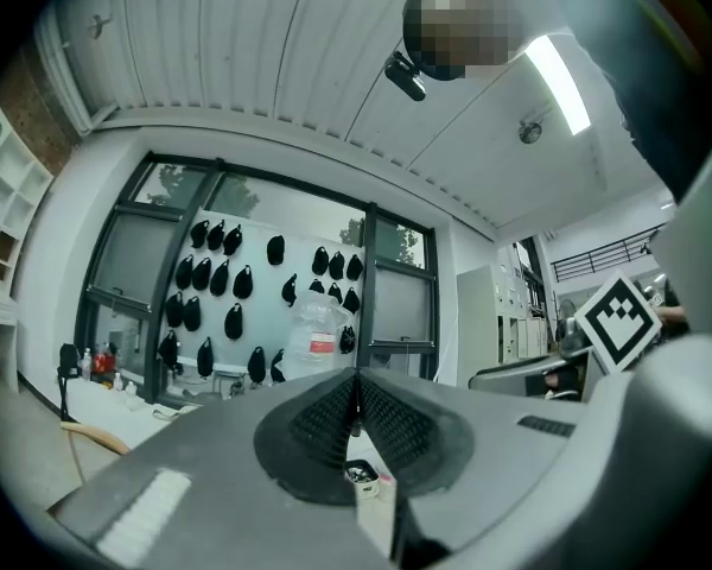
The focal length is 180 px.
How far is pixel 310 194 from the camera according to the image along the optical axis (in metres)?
1.707

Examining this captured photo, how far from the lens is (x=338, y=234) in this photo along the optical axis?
1.738 m

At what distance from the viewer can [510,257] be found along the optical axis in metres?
2.734

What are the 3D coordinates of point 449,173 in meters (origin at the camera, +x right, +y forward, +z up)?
(1.038, 1.667, 1.225)

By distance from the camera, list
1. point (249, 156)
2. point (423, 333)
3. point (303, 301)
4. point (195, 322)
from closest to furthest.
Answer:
1. point (303, 301)
2. point (195, 322)
3. point (249, 156)
4. point (423, 333)

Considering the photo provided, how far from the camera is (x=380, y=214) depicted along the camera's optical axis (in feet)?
6.474

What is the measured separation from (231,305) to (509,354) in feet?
7.723

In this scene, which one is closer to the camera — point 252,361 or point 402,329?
point 252,361

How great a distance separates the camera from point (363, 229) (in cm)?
186.7

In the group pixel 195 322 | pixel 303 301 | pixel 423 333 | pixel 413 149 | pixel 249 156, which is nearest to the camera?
pixel 303 301

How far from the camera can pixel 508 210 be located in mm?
1992

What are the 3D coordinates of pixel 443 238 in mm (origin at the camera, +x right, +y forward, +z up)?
(1083, 2060, 578)

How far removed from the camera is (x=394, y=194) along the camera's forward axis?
173.2 centimetres

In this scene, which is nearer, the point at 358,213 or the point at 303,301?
the point at 303,301

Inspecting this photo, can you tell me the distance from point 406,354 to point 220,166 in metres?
2.732

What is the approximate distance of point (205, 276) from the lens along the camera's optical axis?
1.140 m

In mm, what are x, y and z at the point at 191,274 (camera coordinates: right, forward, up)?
(-1275, 1093, 73)

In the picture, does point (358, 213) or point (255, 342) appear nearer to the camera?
point (255, 342)

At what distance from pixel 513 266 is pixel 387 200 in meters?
2.770

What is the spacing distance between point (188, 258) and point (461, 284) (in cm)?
253.0

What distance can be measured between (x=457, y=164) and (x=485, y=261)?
139.3cm

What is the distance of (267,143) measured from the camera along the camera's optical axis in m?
1.229

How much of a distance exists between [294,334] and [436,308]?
1.635 metres
